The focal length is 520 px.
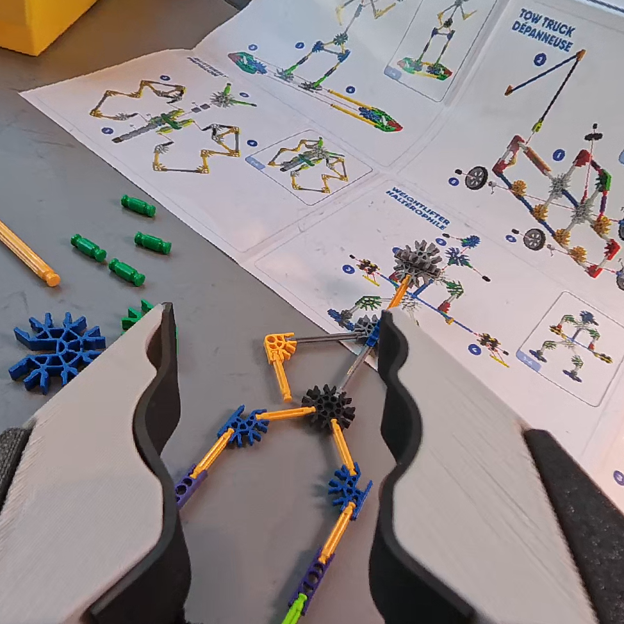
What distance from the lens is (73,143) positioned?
302 millimetres

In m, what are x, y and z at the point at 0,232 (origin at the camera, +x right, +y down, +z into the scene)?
(-0.145, -0.035, 0.235)

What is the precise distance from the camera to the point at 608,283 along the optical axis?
0.327 meters

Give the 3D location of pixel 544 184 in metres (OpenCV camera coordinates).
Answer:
(0.146, -0.077, 0.349)

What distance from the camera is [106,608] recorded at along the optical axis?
0.059m

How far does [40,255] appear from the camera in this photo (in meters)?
0.238

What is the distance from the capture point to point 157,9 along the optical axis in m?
0.449

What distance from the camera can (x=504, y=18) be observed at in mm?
355

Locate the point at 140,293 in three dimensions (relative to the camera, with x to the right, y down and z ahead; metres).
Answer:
(-0.081, -0.006, 0.238)

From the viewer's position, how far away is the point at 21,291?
0.222m

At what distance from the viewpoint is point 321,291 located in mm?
269

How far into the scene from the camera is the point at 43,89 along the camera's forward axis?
1.090 feet
